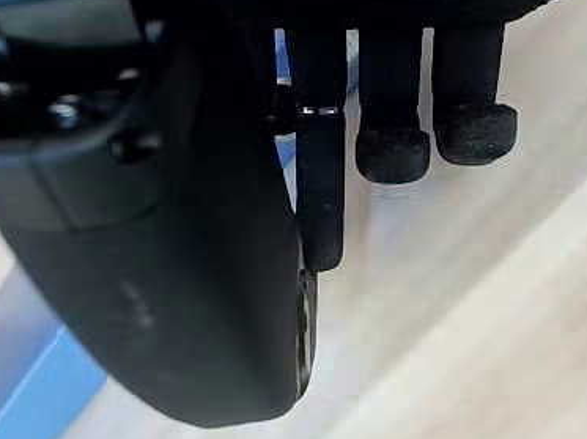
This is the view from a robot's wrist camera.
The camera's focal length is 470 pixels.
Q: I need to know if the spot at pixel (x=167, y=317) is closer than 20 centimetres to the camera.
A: Yes
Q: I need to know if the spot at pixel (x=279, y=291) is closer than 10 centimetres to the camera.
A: Yes
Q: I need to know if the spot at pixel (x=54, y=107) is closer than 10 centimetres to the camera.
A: Yes
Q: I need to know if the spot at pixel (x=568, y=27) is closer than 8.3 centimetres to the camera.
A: No
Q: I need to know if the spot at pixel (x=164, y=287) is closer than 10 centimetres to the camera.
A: Yes
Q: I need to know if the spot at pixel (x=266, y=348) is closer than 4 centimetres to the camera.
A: No
